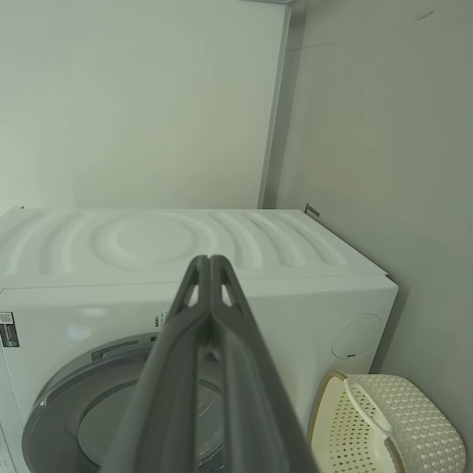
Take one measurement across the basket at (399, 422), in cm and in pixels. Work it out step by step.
Actual span ≈ 22.4 cm
Endpoints: (310, 422), (449, 422)
Span in the image = 449 − 310 = 139 px
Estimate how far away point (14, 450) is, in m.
0.654
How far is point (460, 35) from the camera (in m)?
0.477
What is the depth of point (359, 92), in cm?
72.0
